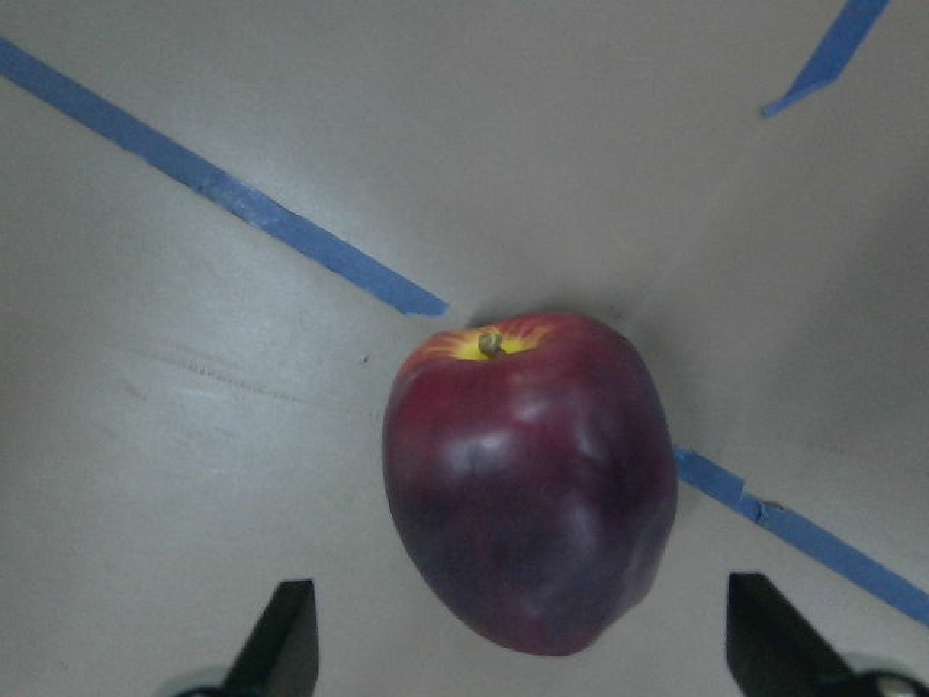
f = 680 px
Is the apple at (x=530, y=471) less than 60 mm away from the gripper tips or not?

yes

